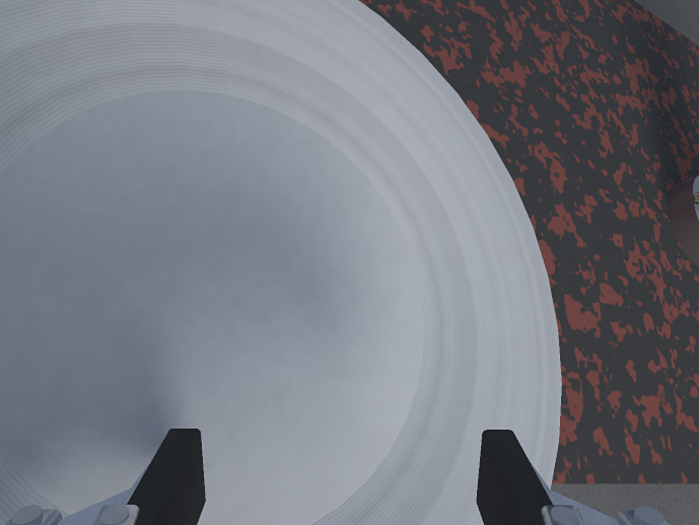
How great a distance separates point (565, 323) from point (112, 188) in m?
0.193

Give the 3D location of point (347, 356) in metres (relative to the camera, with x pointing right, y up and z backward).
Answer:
(-0.001, -0.031, -0.168)

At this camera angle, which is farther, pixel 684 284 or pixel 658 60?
pixel 658 60

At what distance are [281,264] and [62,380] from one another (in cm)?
6.8

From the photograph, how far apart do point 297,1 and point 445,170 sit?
0.268 ft

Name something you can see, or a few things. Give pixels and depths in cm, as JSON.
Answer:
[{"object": "plate", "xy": [252, 265], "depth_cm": 16.0}]

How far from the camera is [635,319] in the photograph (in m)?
0.262

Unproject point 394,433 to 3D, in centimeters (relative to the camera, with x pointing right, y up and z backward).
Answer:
(1.5, -5.5, -16.8)

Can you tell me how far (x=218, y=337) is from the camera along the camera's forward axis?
0.149 m

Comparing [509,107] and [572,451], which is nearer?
[572,451]

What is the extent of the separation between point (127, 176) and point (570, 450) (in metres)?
0.196

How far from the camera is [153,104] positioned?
6.29 inches

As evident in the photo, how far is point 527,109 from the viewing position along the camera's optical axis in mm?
268

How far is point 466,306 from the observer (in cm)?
19.3

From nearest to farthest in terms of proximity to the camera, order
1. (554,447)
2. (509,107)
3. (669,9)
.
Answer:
(554,447) < (509,107) < (669,9)

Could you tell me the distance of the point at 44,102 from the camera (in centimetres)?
14.1

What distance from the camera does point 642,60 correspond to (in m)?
0.355

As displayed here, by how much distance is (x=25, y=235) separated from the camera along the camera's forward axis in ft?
0.432
